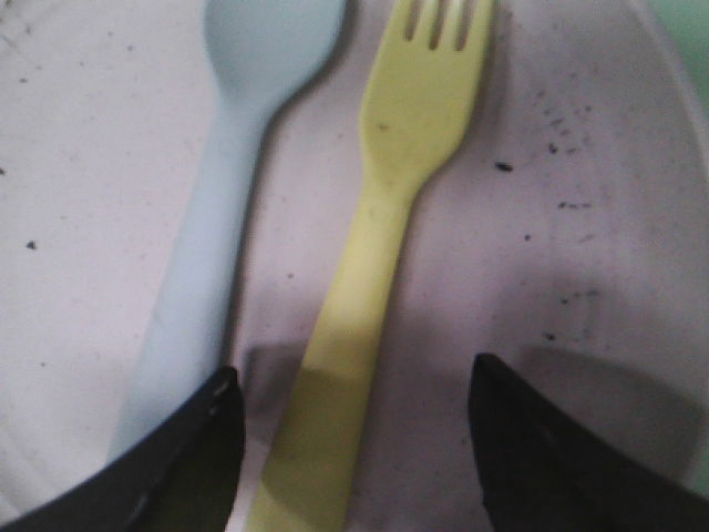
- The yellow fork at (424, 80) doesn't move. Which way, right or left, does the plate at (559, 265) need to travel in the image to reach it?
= left
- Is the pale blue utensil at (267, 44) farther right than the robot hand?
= no
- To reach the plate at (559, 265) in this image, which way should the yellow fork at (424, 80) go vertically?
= down
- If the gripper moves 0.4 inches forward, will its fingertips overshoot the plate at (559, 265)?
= no
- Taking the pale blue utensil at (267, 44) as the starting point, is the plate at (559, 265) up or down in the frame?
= down
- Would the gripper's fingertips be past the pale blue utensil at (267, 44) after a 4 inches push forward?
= yes
